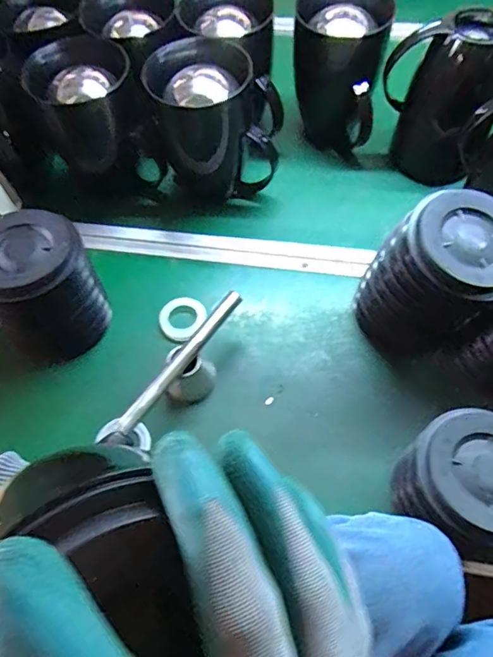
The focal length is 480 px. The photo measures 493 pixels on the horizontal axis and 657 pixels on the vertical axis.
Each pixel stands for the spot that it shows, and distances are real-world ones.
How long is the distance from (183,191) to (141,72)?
187mm

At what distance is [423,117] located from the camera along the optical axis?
2.205 feet

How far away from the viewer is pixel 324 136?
28.48 inches

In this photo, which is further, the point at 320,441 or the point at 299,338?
the point at 299,338

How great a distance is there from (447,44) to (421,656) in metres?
0.645

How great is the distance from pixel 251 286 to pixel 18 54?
1.351 feet

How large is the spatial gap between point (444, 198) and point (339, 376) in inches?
9.03

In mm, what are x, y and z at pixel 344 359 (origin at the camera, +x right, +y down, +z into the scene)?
(121, 38, 590)

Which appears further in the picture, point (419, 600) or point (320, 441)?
point (320, 441)

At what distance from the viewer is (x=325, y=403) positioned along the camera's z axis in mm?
565

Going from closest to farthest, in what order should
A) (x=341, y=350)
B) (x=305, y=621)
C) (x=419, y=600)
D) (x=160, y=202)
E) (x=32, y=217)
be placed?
1. (x=305, y=621)
2. (x=419, y=600)
3. (x=32, y=217)
4. (x=341, y=350)
5. (x=160, y=202)

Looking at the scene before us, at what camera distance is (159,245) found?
2.235 ft

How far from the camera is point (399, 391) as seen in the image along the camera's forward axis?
0.577 meters

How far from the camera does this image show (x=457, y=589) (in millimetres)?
368

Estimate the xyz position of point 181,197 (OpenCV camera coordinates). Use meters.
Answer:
(-0.101, -0.202, 0.741)

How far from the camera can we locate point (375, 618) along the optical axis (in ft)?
1.147

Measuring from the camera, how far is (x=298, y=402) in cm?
56.1

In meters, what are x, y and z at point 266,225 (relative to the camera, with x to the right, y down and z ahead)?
(0.030, -0.156, 0.729)

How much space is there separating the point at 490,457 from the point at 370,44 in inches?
20.69

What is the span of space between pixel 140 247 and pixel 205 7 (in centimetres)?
35.8

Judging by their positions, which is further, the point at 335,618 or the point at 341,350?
the point at 341,350

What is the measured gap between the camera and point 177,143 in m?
0.654

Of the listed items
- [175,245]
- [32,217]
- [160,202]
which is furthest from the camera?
[160,202]
